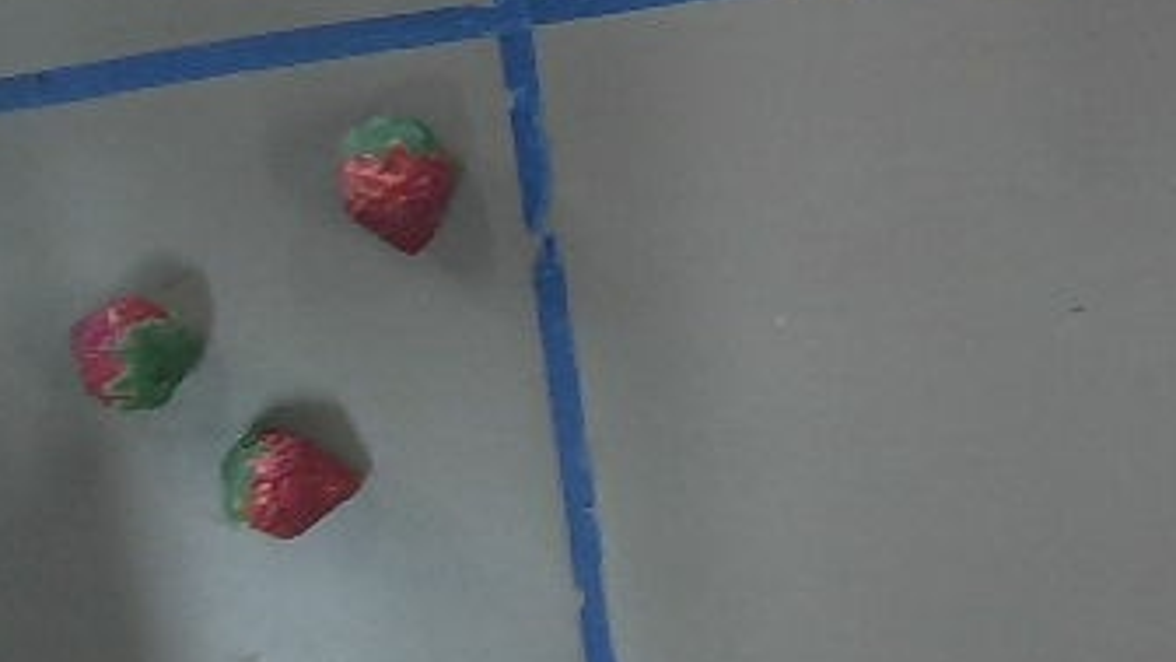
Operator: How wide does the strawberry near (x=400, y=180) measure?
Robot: 0.033 m
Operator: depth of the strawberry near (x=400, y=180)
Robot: 0.442 m
